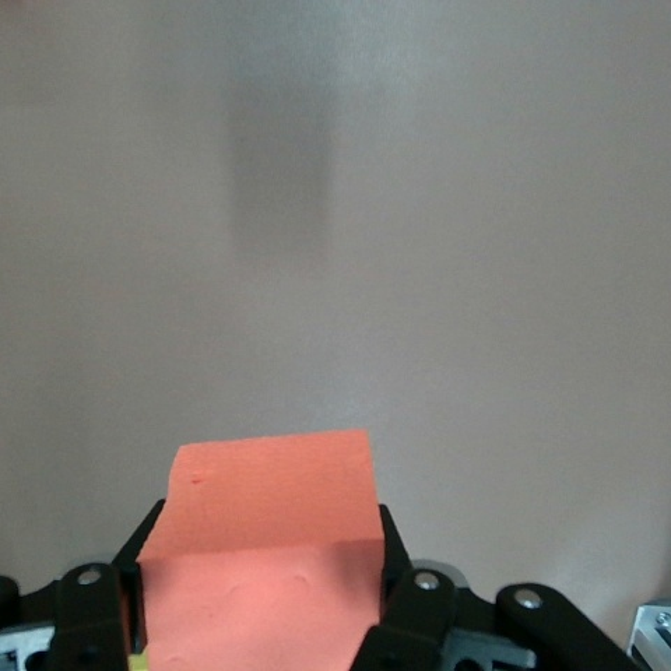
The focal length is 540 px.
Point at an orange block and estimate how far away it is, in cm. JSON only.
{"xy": [260, 559], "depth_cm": 12.2}
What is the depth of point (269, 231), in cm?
37.0
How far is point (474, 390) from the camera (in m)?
0.395
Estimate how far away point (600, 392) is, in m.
0.393
